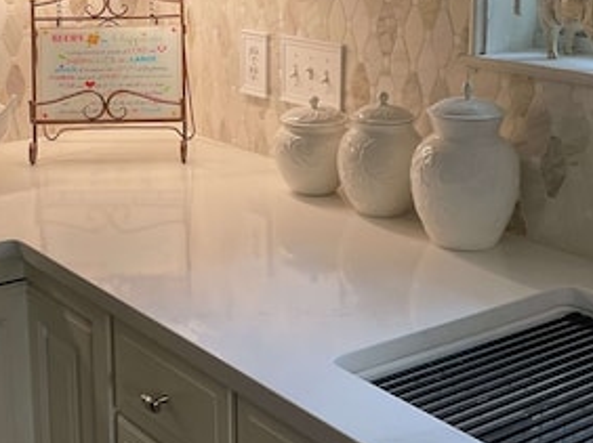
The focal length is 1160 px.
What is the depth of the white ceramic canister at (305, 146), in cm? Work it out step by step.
Opposite edges: (314, 96), (313, 197)
Real span ~ 16.3 cm
Span in pixels = sqrt((314 - 313)**2 + (197 - 96)**2) = 101 px
Depth = focal length * real span / span in pixels = 1160 * 16.3 / 101 = 187.2 cm
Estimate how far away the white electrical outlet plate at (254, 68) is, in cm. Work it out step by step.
Opposite edges: (255, 30), (255, 98)
Real span ~ 12.7 cm
Span in pixels = 98 - 30 = 68 px
Depth = focal length * real span / span in pixels = 1160 * 12.7 / 68 = 216.6 cm
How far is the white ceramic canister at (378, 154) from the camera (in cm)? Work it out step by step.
Opposite edges: (384, 91), (369, 217)
Real span ~ 19.1 cm
Span in pixels = sqrt((384 - 369)**2 + (217 - 91)**2) = 127 px
Depth = focal length * real span / span in pixels = 1160 * 19.1 / 127 = 174.5 cm
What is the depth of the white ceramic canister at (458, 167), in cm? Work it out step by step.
Opposite edges: (467, 83), (466, 251)
Real span ~ 23.1 cm
Span in pixels = sqrt((467 - 466)**2 + (251 - 83)**2) = 168 px
Depth = focal length * real span / span in pixels = 1160 * 23.1 / 168 = 159.5 cm
